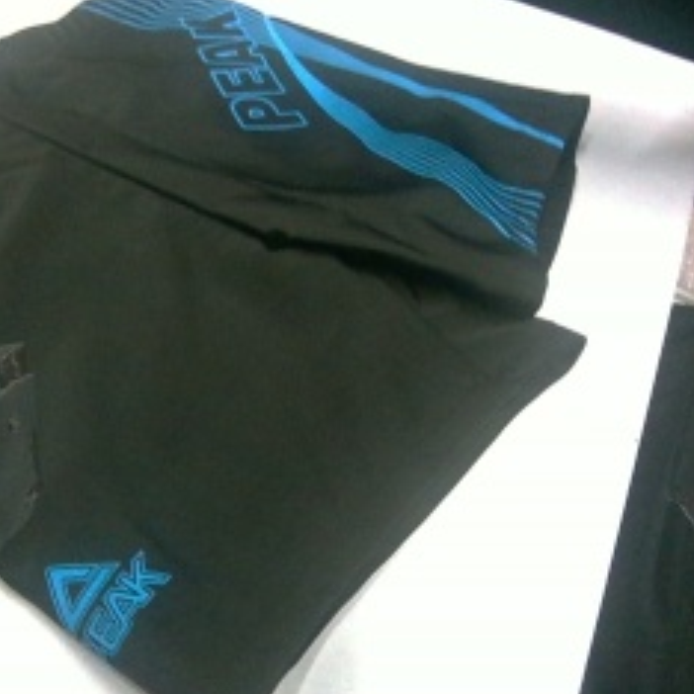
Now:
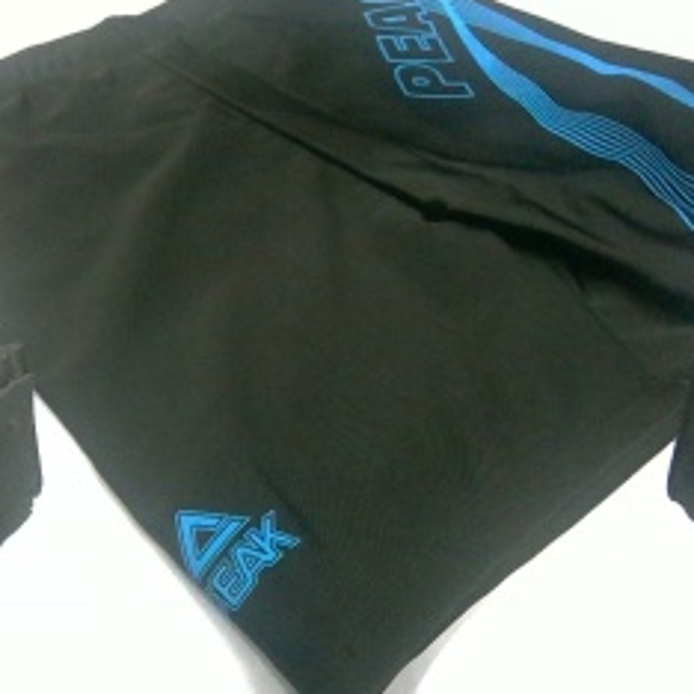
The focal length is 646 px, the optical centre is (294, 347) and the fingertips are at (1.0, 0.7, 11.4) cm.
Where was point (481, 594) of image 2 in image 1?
[345, 600]
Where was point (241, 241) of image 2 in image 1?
[91, 287]
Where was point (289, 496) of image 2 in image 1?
[156, 534]
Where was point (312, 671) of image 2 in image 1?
out of view
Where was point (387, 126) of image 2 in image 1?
[225, 160]
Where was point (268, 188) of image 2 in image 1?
[114, 231]
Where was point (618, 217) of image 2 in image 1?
[442, 232]
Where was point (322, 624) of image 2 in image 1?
[198, 653]
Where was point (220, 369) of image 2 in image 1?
[80, 417]
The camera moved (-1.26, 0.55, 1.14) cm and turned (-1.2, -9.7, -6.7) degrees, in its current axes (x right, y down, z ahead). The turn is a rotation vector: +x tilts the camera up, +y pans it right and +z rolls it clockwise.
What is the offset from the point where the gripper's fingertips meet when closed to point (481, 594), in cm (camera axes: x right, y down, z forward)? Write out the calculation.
Match in image 1: (345, 600)
Lens distortion: small
Corrected for the turn = (345, 600) rotated by (1.2, 9.7, 6.7) degrees = (426, 601)
Disparity in x = 426 - 481 = -55 px
Pixels from centre = 426 - 294 = 132 px
Depth = (focal length · move right - pixels from centre · move ahead) / disparity = (646 · (-1.26) - 132 · 1.14) / (-55) = (-813.96 - 150.48) / (-55) = -964.44 / (-55) = 17.5 cm
Right of the camera = (x - centre x) · depth / focal length = (481 - 294) · 17.5 / 646 = 5.1 cm
Down from the camera = (y - centre y) · depth / focal length = (594 - 347) · 17.5 / 646 = 6.7 cm
From the fingertips = (right, down, depth) - fingertips = (5.1, 6.7, 17.5) - (1.0, 0.7, 11.4) = (4.1, 6.0, 6.1) cm
Is that point where the fingertips would close? no
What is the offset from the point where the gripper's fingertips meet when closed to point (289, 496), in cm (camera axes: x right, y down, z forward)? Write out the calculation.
Match in image 1: (156, 534)
Lens distortion: small
Corrected for the turn = (156, 534) rotated by (1.2, 9.7, 6.7) degrees = (248, 505)
Disparity in x = 248 - 289 = -41 px
Pixels from centre = 248 - 294 = -46 px
Depth = (focal length · move right - pixels from centre · move ahead) / disparity = (646 · (-1.26) - (-46) · 1.14) / (-41) = (-813.96 - (-52.44)) / (-41) = -761.52 / (-41) = 18.6 cm
Right of the camera = (x - centre x) · depth / focal length = (289 - 294) · 18.6 / 646 = -0.1 cm
Down from the camera = (y - centre y) · depth / focal length = (496 - 347) · 18.6 / 646 = 4.3 cm
From the fingertips = (right, down, depth) - fingertips = (-0.1, 4.3, 18.6) - (1.0, 0.7, 11.4) = (-1.1, 3.6, 7.2) cm
Is that point where the fingertips would close? no
